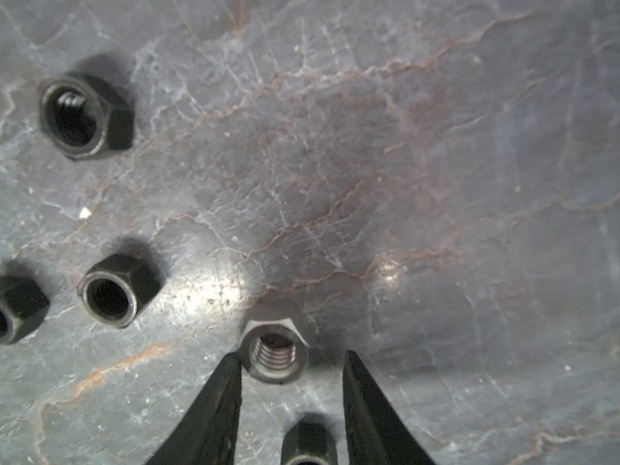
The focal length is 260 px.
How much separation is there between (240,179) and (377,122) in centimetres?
4.5

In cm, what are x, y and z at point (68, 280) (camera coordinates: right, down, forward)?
(-9.3, 1.7, 9.4)

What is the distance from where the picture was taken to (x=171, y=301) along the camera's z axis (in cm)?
9.6

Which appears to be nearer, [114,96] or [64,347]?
[114,96]

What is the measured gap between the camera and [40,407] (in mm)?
112

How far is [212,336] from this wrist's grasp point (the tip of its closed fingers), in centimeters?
3.2

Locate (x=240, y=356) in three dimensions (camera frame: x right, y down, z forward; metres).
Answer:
(-0.024, 0.040, 0.090)

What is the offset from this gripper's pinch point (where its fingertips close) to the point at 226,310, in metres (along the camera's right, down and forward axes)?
(-0.024, -0.019, 0.001)

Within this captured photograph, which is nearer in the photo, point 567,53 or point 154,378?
point 567,53

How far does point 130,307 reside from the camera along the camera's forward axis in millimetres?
83

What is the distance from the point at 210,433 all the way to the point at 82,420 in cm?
10.1

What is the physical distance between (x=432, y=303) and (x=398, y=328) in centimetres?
1.4

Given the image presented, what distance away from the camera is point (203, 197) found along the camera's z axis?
8.5 centimetres

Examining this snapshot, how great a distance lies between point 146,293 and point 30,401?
91 mm

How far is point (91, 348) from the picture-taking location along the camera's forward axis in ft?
0.34

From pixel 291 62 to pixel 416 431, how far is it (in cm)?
13.7

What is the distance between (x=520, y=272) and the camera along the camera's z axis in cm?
9.2

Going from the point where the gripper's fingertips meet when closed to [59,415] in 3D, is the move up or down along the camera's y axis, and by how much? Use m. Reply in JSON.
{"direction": "down", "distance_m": 0.031}

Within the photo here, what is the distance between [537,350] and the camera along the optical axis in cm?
10.1

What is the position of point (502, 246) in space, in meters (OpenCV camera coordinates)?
(0.062, 0.004, 0.090)

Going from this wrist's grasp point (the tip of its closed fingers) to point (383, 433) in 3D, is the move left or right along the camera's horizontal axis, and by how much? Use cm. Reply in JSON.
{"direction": "right", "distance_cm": 2.5}

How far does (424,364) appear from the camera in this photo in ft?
0.34

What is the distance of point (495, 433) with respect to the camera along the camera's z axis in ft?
0.37

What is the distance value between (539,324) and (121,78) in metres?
0.16

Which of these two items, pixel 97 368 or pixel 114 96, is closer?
pixel 114 96
